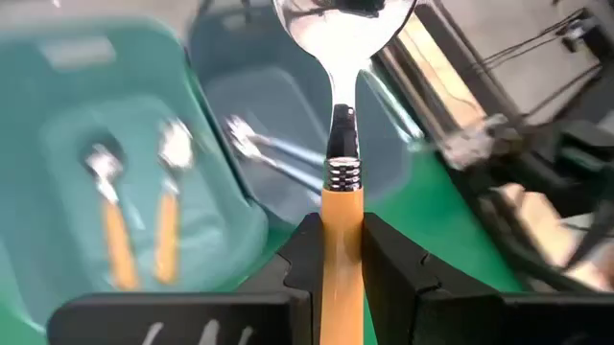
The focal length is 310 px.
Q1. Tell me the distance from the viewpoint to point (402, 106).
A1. Roughly 53.9 centimeters.

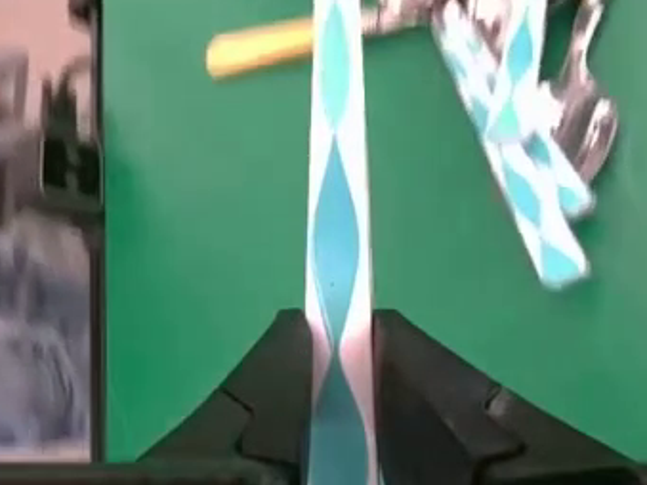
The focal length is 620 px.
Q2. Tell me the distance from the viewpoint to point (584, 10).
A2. Roughly 24.7 centimeters.

